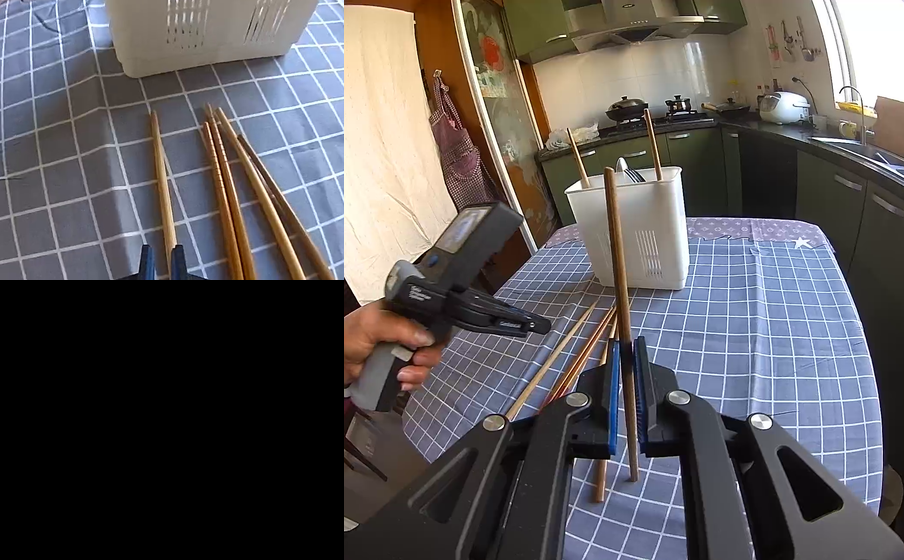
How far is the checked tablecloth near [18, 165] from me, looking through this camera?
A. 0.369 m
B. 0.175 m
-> B. 0.175 m
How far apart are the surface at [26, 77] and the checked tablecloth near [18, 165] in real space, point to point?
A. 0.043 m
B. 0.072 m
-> B. 0.072 m
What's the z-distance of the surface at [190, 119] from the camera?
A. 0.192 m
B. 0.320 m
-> A. 0.192 m
